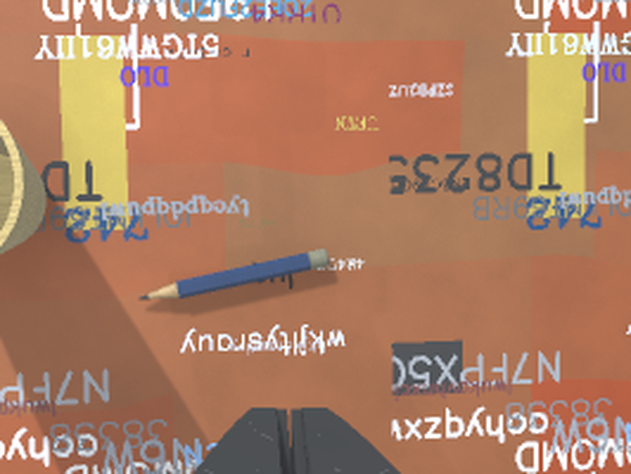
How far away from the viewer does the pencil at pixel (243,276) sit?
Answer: ~34.8 centimeters
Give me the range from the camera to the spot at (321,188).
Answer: ~36.4 centimeters
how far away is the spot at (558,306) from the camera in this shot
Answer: ~38.7 centimeters
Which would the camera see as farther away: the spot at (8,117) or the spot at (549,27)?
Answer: The spot at (549,27)
